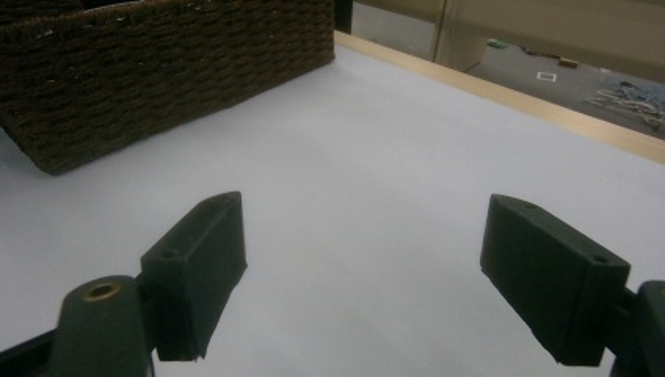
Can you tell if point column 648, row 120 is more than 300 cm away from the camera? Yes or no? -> no
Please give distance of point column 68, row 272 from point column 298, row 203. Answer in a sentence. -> The distance is about 17.1 cm.
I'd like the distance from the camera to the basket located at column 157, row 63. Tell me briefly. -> 32.8 cm.
